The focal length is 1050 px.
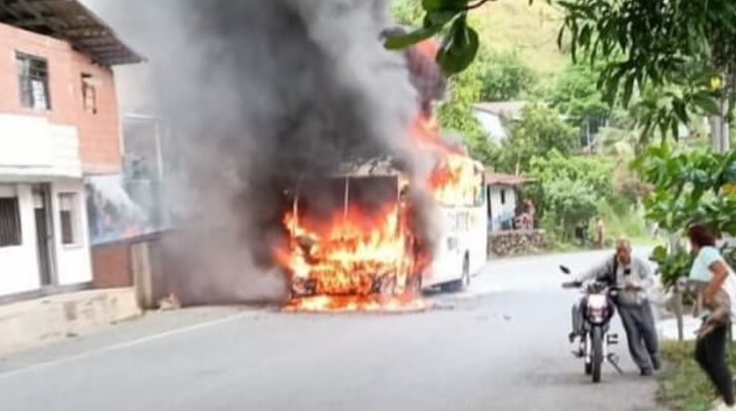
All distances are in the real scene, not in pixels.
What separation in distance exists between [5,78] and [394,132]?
7.14m

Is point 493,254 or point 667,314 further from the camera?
point 493,254

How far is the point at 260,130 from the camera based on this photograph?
70.8 feet

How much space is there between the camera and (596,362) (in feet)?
30.5

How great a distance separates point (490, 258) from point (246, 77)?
16567mm

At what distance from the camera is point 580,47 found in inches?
206

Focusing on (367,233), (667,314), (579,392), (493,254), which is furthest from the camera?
(493,254)

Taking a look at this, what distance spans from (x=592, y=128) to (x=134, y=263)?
38.4 m

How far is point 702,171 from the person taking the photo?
7902 mm

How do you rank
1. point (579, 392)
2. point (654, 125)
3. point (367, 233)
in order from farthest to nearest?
point (367, 233) > point (579, 392) > point (654, 125)

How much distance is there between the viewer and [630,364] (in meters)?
10.3

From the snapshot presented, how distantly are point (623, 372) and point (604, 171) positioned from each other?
32.7 m

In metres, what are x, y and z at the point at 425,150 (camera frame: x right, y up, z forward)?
(1.11, 1.06, 20.07)

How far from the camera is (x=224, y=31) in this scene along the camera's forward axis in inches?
898

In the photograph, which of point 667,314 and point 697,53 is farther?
point 667,314

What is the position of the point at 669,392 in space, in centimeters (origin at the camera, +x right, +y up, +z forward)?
(245, -152, 843)

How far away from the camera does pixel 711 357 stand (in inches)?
277

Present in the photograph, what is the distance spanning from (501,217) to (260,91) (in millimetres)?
20996

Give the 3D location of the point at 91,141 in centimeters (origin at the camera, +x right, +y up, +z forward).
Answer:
(-570, 133, 2189)

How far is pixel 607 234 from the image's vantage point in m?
41.5

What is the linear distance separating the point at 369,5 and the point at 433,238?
6.12 m

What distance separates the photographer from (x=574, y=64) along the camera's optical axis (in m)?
5.48

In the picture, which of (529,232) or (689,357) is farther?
(529,232)
